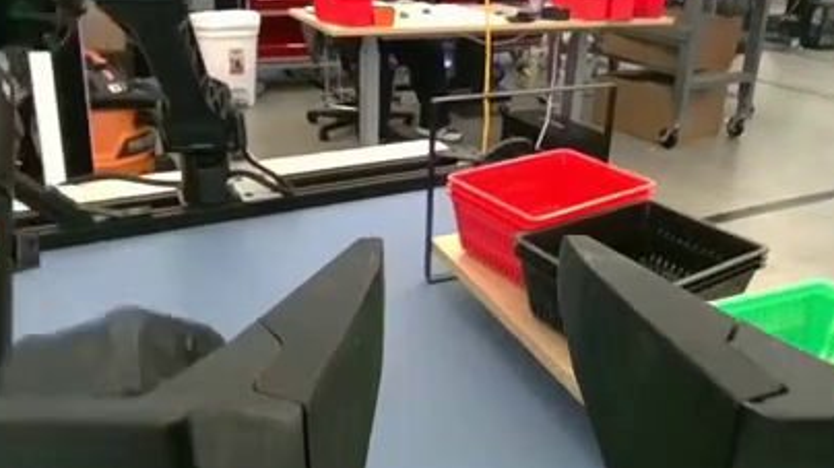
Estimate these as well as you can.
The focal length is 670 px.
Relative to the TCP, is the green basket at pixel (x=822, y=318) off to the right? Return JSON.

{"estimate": true}

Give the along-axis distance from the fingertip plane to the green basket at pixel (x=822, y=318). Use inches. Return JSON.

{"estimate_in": 10.6}

